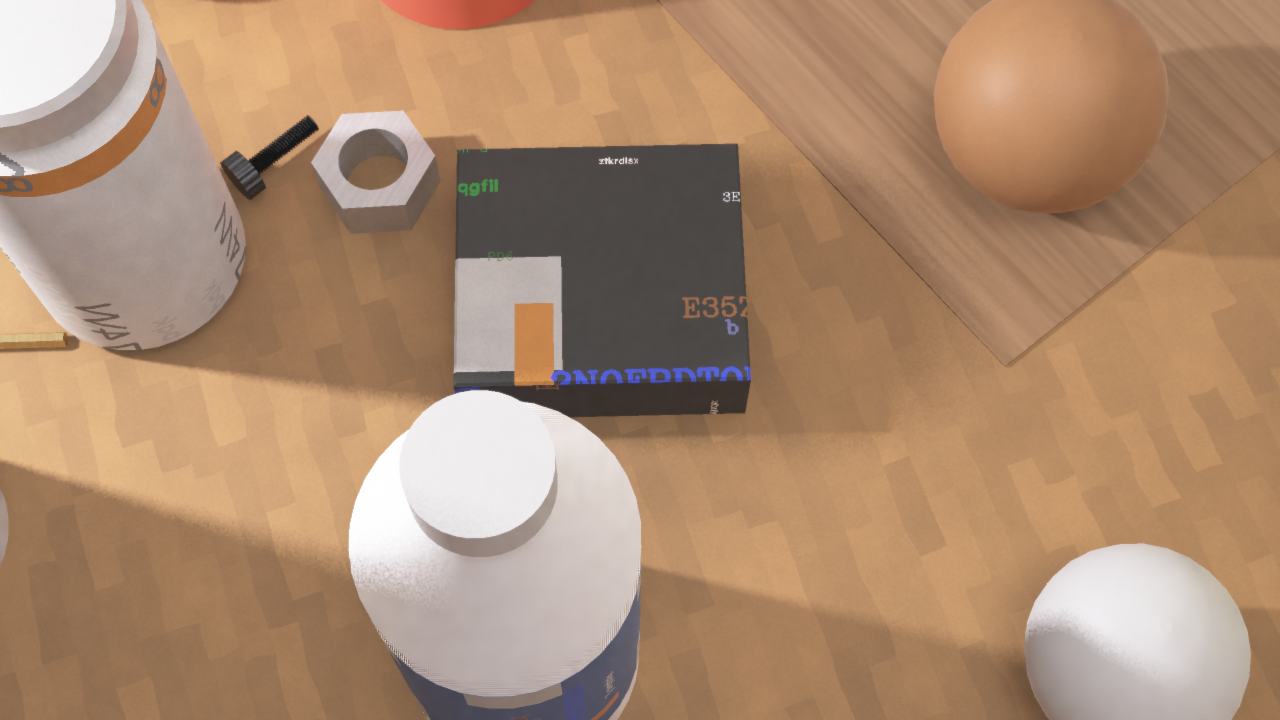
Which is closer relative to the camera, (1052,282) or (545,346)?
(545,346)

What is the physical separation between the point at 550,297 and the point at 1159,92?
0.180 metres

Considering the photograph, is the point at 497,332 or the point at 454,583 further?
the point at 497,332

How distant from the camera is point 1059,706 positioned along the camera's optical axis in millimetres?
445

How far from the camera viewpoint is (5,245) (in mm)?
460

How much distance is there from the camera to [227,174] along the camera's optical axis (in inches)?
21.09

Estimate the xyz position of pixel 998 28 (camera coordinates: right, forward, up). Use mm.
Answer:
(100, 492, 93)

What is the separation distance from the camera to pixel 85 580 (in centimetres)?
49.3

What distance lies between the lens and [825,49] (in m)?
0.559

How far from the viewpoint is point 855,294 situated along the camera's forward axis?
0.527 m

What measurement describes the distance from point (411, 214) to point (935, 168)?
0.161m

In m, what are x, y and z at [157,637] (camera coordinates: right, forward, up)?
(-0.134, 0.487, -0.077)

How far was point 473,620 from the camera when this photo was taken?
0.359 meters

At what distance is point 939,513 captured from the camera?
50.1 centimetres

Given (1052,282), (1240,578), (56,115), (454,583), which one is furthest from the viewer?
(1052,282)

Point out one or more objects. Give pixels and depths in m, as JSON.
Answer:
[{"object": "ball", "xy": [1136, 639], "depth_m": 0.431}, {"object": "nut", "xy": [365, 144], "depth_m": 0.536}]

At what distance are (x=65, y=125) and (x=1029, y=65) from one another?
25.4 centimetres
